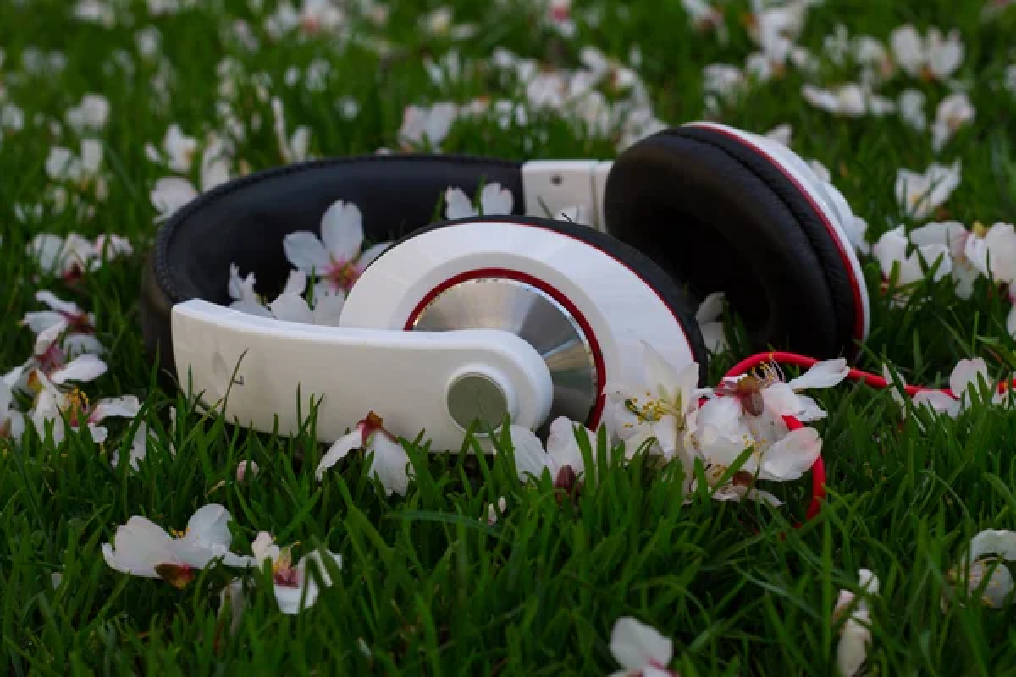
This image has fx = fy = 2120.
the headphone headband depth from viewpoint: 0.609 m
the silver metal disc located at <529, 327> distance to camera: 0.487 m
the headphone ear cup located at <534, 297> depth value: 0.486 m
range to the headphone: 0.488 m
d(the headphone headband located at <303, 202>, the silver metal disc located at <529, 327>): 0.143 m
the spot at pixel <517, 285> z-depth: 0.487 m
